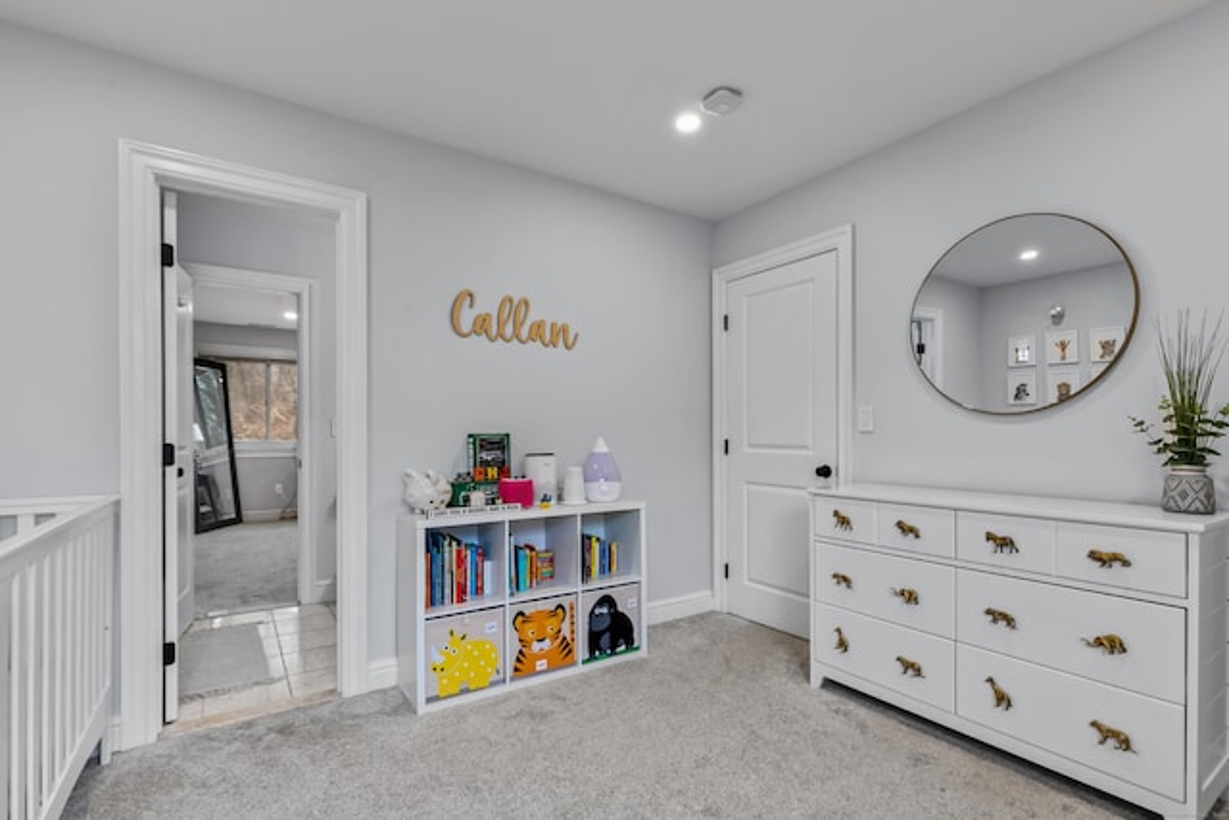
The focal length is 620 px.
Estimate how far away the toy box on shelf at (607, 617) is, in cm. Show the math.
Edge pixels: (609, 586), (609, 659)
True size ≈ 33.4 cm
Size in the image = 659 − 586 = 73 px
Depth = focal length × true size ÷ size in the image = 620 × 33.4 ÷ 73 = 283.7 cm
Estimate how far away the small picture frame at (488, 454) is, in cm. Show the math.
Edge pixels: (489, 432), (489, 482)
True size ≈ 22.1 cm
Size in the image = 482 − 432 = 50 px
Depth = focal length × true size ÷ size in the image = 620 × 22.1 ÷ 50 = 274.0 cm
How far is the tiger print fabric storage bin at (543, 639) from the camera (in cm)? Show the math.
Edge pixels: (572, 603), (513, 677)
True size ≈ 40.5 cm
Size in the image = √((572 − 513)² + (677 − 603)²) = 95 px
Depth = focal length × true size ÷ size in the image = 620 × 40.5 ÷ 95 = 264.3 cm
